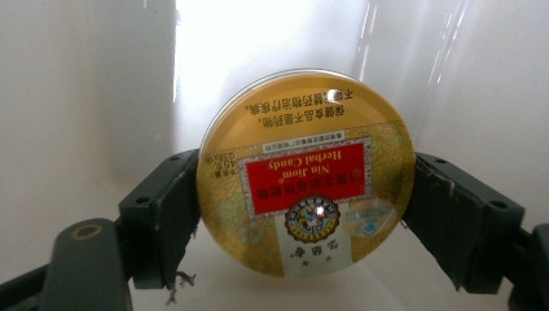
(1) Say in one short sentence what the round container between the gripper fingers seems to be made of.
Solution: It seems to be made of shiny metal, probably tin.
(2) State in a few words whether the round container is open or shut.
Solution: Shut, with its lid on.
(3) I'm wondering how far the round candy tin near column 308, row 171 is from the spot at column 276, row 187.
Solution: Estimated: 1.0 centimetres.
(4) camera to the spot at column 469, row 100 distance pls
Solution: 13.7 centimetres.
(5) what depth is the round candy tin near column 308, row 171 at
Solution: The camera is 8.2 centimetres from the round candy tin near column 308, row 171.
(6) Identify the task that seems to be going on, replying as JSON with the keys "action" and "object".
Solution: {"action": "grasping or releasing", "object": "round herbal candy tin"}
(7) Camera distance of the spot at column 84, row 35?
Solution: About 11.7 centimetres.
